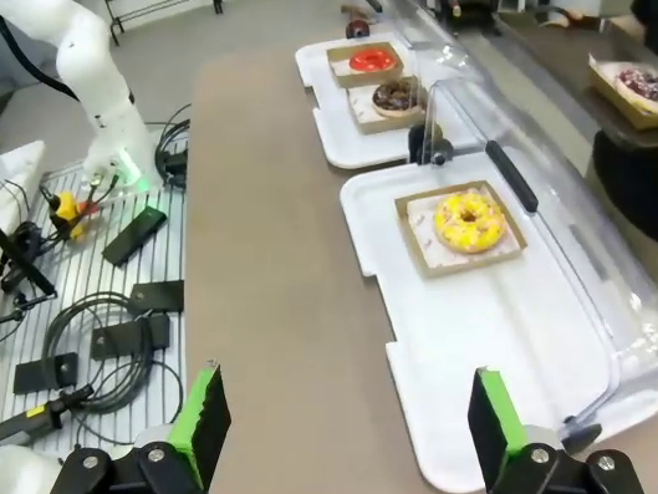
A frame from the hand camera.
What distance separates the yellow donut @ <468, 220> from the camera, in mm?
roughly 597 mm
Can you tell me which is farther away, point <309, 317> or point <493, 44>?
point <493, 44>
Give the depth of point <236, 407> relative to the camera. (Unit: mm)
roughly 484 mm
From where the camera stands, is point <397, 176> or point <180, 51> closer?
point <397, 176>
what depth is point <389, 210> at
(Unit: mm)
roughly 636 mm
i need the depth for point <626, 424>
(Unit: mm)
roughly 383 mm
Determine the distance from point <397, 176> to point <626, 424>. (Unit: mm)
roughly 460 mm
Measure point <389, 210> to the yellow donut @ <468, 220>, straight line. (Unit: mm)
roughly 112 mm
